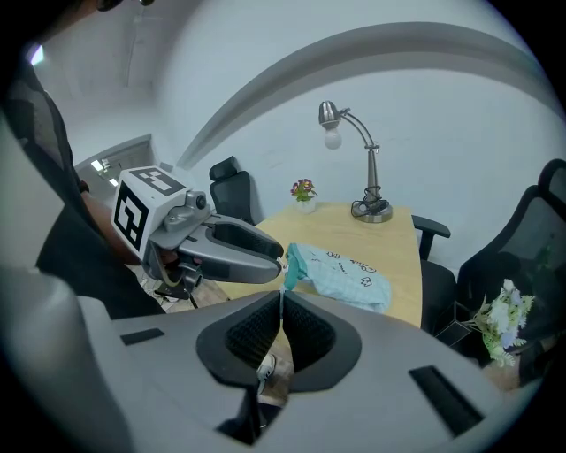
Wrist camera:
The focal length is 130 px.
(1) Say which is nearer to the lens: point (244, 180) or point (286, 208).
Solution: point (286, 208)
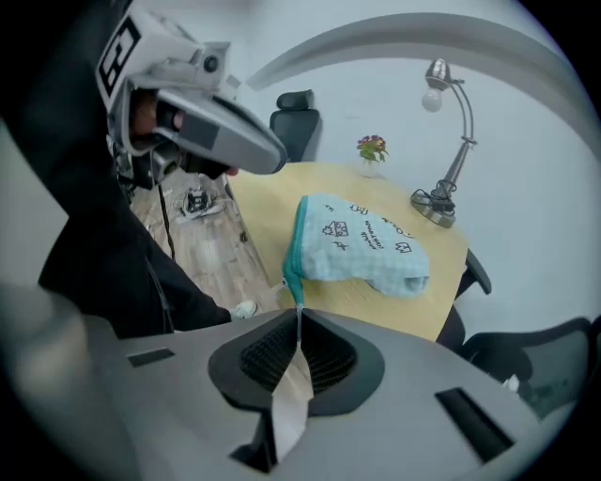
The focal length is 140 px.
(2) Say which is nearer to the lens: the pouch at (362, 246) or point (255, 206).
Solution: pouch at (362, 246)
